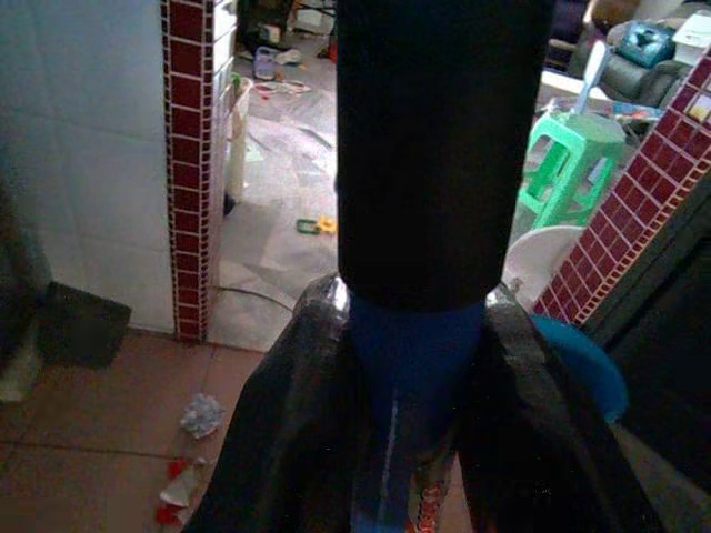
Query: In the actual world, the point at (484, 351) is how far from the point at (622, 194) (centimeters)?
Result: 110.7
Query: Is the distance from the camera to the point at (296, 234) smaller than the distance from the camera to the point at (622, 194)? Write 1 for yes and 0 for no.
Result: 0
Query: Estimate the extra distance from the camera to the point at (681, 471) compared with the point at (41, 322). Answer in centimeters.
Result: 15.3
Query: distance from camera to the point at (29, 429) (centimeters)?
Result: 83.8
Query: Distance, the point at (500, 238) to the point at (41, 322) (centimeters)?
Result: 108.9
Query: i need the depth for the point at (500, 238)
Answer in centimeters.
Result: 6.1
